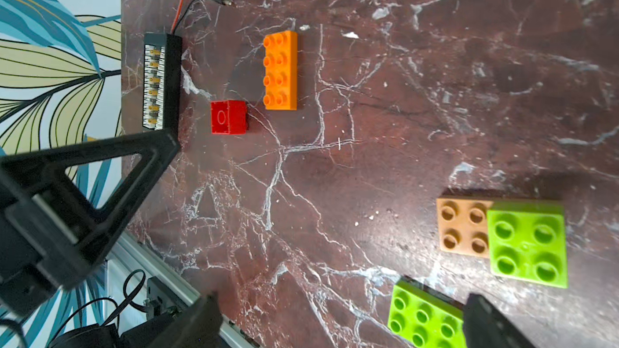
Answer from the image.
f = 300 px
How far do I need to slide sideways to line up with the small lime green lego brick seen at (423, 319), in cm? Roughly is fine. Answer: Right by 5 cm
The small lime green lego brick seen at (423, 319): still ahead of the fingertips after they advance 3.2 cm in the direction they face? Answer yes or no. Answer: Yes
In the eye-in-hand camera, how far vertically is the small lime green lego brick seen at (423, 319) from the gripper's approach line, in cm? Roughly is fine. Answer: Down by 10 cm
